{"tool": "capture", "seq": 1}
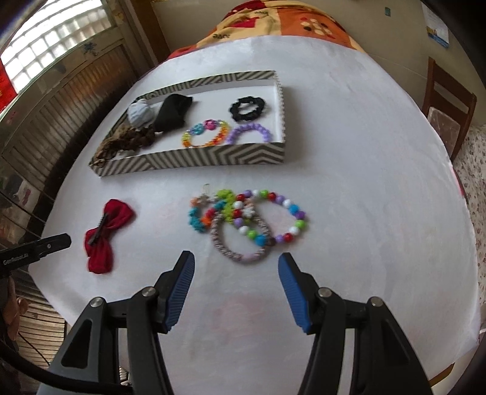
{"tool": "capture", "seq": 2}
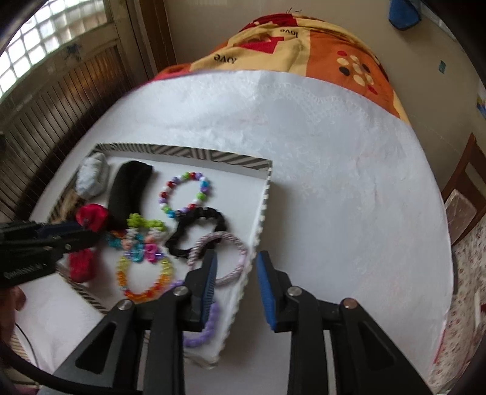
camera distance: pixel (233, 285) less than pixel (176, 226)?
Yes
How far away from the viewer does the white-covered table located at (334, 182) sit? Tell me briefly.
Maybe 0.239 m.
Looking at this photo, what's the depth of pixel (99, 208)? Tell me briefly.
Maybe 0.195 m.
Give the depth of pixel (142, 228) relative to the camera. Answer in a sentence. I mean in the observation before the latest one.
It's 0.213 m away.
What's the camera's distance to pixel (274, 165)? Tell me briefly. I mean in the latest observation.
0.259 m or so.
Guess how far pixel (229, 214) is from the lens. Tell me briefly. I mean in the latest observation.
0.221 m from the camera.
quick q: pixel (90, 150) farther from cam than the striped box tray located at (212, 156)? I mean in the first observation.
Yes
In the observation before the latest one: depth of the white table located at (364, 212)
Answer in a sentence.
It's 0.171 m away.
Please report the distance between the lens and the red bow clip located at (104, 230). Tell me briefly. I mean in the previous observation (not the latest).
About 0.210 m from the camera.
